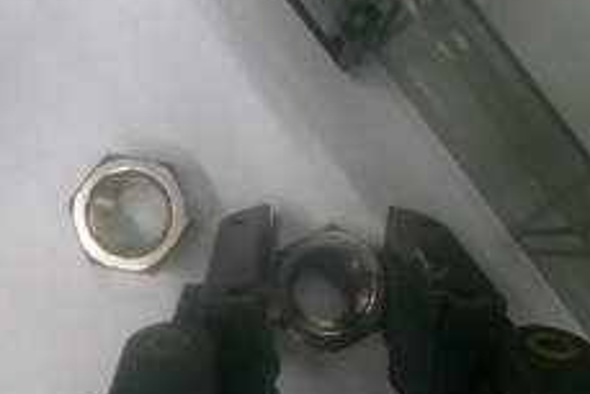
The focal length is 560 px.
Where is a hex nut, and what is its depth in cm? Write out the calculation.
Location: (114, 251)
Edges: (90, 258), (171, 168)
Size in pixels = sqrt((171 - 90)**2 + (258 - 168)**2) = 121 px
Real size ~ 2.1 cm
Depth = focal length * real size / size in pixels = 560 * 2.1 / 121 = 9.7 cm
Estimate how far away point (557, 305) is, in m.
0.109
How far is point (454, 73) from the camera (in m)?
0.083
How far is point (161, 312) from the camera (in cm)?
11.0
